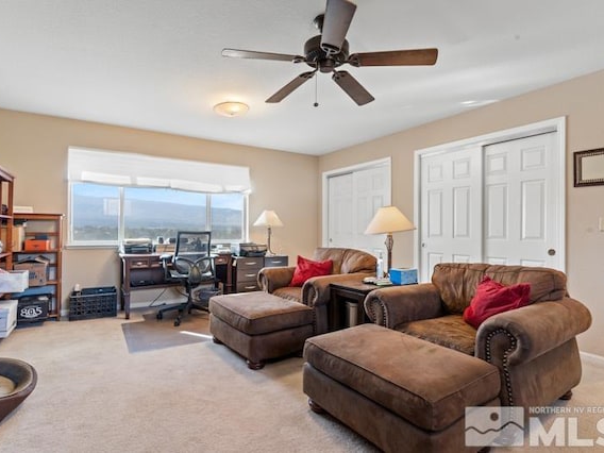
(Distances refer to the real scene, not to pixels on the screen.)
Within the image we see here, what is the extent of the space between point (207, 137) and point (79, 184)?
1.80m

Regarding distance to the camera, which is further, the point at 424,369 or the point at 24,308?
the point at 24,308

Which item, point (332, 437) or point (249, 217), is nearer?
point (332, 437)

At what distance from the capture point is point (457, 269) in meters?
2.71

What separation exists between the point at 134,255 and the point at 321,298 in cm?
246

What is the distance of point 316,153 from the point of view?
609 cm

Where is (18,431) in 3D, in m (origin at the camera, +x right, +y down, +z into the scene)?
(-1.51, 1.09, 1.79)

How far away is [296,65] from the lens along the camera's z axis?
2.81m

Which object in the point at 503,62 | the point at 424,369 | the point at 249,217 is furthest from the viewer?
the point at 249,217

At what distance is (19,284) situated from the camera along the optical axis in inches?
125

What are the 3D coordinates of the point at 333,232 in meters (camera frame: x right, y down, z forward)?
(0.54, 0.10, 6.00)

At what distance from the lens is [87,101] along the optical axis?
11.7 ft

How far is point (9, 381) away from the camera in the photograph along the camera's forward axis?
2.14m

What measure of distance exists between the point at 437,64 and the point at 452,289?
1787mm

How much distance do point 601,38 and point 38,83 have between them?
4.55 metres

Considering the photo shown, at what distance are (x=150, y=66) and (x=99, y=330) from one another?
2.68 m

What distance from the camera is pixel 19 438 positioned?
1724mm

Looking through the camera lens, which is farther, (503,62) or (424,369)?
(503,62)

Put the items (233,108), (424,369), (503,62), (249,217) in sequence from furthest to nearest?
1. (249,217)
2. (233,108)
3. (503,62)
4. (424,369)

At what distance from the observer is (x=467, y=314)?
2.29 m

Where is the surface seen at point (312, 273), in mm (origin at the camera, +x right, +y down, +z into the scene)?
(101, 490, 3582)

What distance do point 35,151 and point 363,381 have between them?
443cm

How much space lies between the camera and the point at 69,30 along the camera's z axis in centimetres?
230
